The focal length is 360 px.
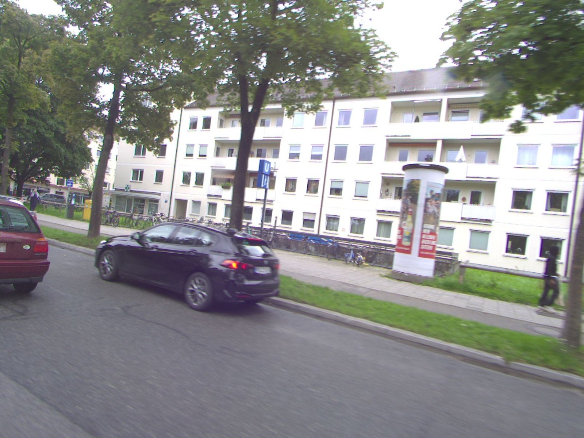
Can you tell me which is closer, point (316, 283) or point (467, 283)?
point (316, 283)

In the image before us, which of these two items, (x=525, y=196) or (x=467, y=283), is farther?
(x=525, y=196)

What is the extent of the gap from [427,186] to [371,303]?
19.7 feet

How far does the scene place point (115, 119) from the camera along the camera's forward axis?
13.2m

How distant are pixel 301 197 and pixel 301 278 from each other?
72.5ft

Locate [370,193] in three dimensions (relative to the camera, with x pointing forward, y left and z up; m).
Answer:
(29.69, -6.34, 2.01)

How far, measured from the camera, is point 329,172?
31450mm

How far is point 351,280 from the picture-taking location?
11.2 meters

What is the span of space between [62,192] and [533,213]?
221 ft

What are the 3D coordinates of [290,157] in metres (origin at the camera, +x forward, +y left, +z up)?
(34.90, 0.16, 5.67)

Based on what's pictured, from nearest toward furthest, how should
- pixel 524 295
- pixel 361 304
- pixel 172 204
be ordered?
pixel 361 304 → pixel 524 295 → pixel 172 204

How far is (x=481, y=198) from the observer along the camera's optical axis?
1076 inches

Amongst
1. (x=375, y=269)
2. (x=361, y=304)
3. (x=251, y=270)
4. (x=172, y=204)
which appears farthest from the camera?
(x=172, y=204)

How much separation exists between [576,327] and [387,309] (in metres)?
3.15

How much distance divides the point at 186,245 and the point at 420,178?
8.99m

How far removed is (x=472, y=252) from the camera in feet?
85.7

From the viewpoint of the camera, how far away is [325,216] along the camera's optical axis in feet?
103

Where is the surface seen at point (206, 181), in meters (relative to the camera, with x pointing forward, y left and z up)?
(37.62, 9.04, 3.76)

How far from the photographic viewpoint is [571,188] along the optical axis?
78.4ft

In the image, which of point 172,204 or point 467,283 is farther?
point 172,204

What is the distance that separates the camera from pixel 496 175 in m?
25.8

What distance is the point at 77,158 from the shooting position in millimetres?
32707

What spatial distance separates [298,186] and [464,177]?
13.3 metres
